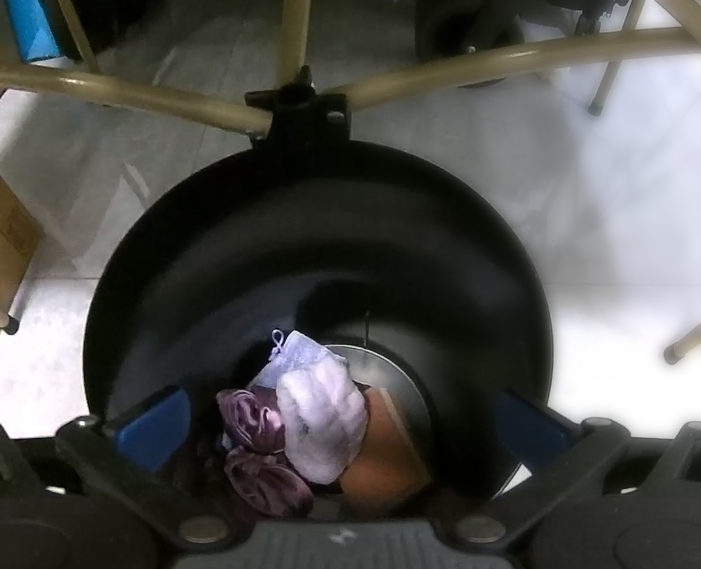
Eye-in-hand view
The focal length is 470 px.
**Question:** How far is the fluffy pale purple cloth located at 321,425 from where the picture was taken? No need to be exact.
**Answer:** roughly 339 millimeters

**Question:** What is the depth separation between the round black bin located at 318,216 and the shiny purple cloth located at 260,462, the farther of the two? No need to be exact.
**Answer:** roughly 81 millimeters

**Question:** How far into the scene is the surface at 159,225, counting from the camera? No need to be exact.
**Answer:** roughly 240 millimeters

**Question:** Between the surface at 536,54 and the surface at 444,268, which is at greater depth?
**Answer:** the surface at 444,268

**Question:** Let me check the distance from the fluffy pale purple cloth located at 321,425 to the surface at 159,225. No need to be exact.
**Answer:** roughly 188 millimeters

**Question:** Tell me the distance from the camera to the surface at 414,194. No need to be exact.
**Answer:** roughly 260 millimeters

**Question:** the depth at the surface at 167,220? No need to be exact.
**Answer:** roughly 243 millimeters

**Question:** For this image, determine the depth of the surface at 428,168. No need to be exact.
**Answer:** roughly 243 millimeters

